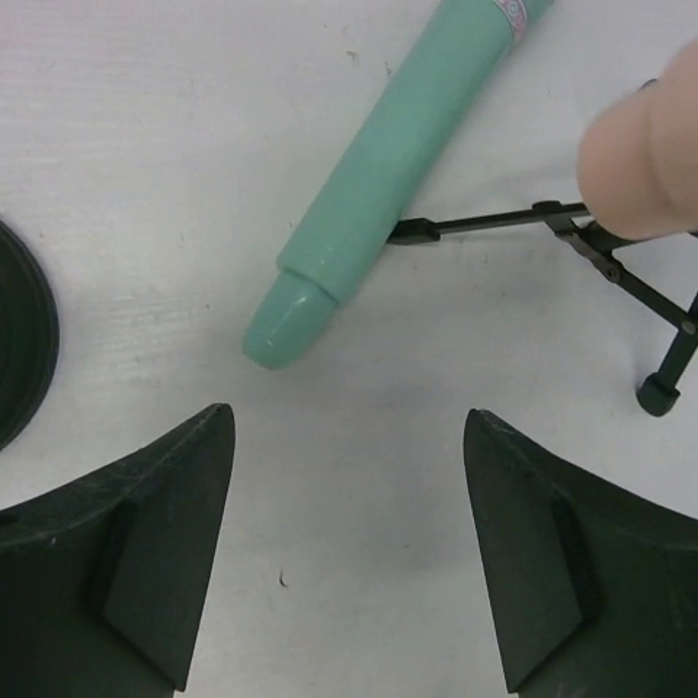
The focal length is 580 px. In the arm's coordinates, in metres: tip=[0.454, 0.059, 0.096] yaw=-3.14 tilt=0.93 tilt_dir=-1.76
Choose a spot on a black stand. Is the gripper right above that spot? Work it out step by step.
Black stand: pixel (658, 396)
Spot straight below the gripper: (296, 400)
Error right in the picture ≈ 0.166 m
Error up in the picture ≈ 0.001 m
Picture right, in the arm's axes = (cos(yaw), sin(yaw)) = (cos(-3.14), sin(-3.14)) = (-1.000, -0.002)
Picture up, in the arm's axes = (-sin(yaw), cos(yaw)) = (0.002, -1.000)
Move = error right × picture right + error up × picture up = 0.166 × (-1.000, -0.002) + 0.001 × (0.002, -1.000) = (-0.166, -0.001) m
New position = tip + move = (0.454, 0.059) + (-0.166, -0.001) = (0.288, 0.058) m
Distance to move = √((-0.166)² + (-0.001)²) = 0.166 m
Lined up (within 0.02 m)? 0.166 ≥ 0.02, so no
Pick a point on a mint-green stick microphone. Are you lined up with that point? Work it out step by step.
Mint-green stick microphone: pixel (338, 240)
Spot straight below the gripper: (296, 400)
Error right in the picture ≈ 0.011 m
Error up in the picture ≈ 0.061 m
Picture right, in the arm's axes = (cos(yaw), sin(yaw)) = (cos(-3.14), sin(-3.14)) = (-1.000, -0.002)
Picture up, in the arm's axes = (-sin(yaw), cos(yaw)) = (0.002, -1.000)
Move = error right × picture right + error up × picture up = 0.011 × (-1.000, -0.002) + 0.061 × (0.002, -1.000) = (-0.011, -0.061) m
New position = tip + move = (0.454, 0.059) + (-0.011, -0.061) = (0.443, -0.002) m
Distance to move = √((-0.011)² + (-0.061)²) = 0.062 m
Lined up (within 0.02 m)? 0.062 ≥ 0.02, so no
